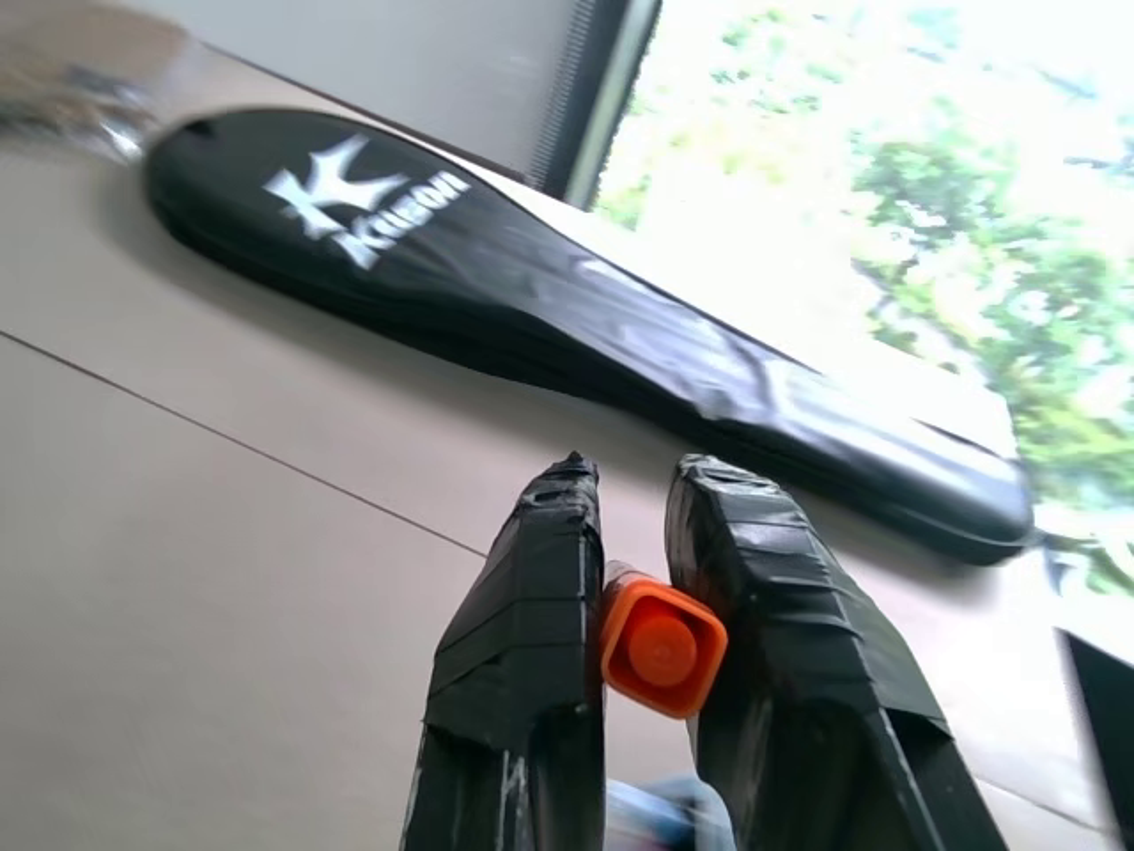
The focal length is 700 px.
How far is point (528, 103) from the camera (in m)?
0.87
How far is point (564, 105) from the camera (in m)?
0.88
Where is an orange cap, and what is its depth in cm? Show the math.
Position in the image: (661, 644)
Edges: (600, 619), (716, 673)
Span in the image = √((716 - 600)² + (673 - 619)²) = 128 px
Actual span ≈ 1.2 cm
Depth = focal length · actual span / span in the image = 700 · 1.2 / 128 = 6.6 cm
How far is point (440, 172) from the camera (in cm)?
51.0
